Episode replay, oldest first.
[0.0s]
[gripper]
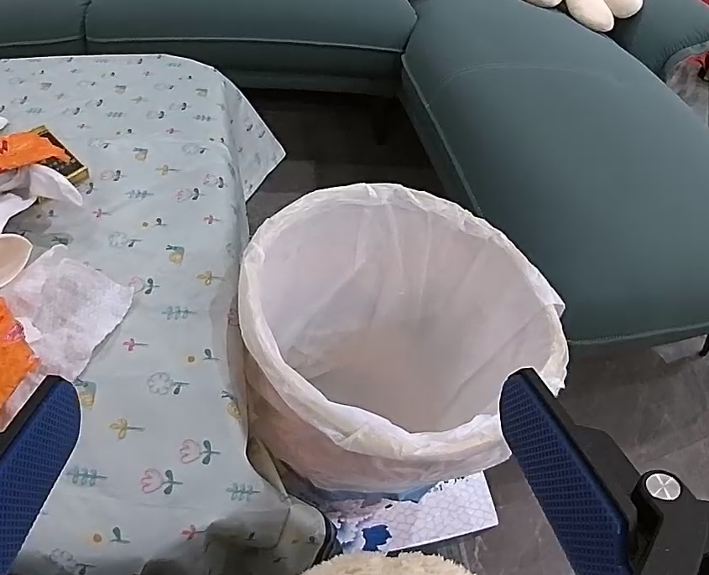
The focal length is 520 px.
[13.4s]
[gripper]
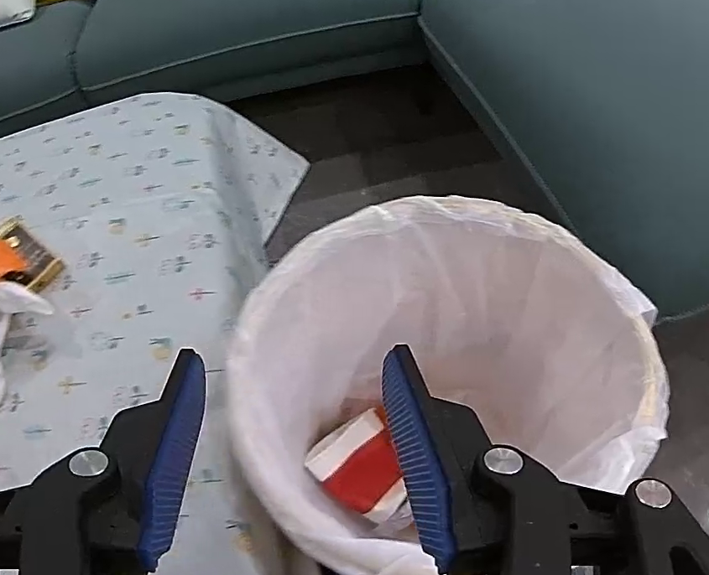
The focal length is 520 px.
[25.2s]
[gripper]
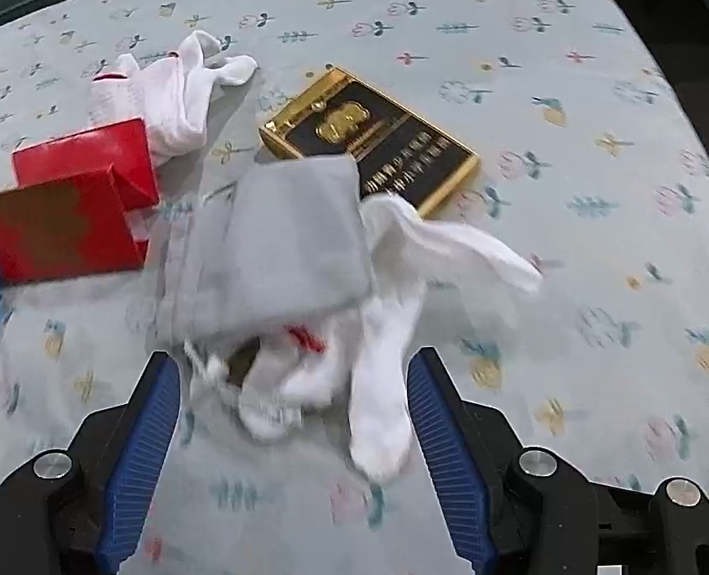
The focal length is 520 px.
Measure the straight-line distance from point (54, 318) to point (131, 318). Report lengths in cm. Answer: 4.6 cm
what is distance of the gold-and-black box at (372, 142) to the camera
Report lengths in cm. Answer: 22.9 cm
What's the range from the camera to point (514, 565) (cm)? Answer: 7.0 cm
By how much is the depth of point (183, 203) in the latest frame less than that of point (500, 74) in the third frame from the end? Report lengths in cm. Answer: 60.4 cm
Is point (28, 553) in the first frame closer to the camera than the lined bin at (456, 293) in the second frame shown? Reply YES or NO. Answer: YES
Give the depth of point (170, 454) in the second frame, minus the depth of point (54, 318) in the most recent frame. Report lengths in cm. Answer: -13.3 cm
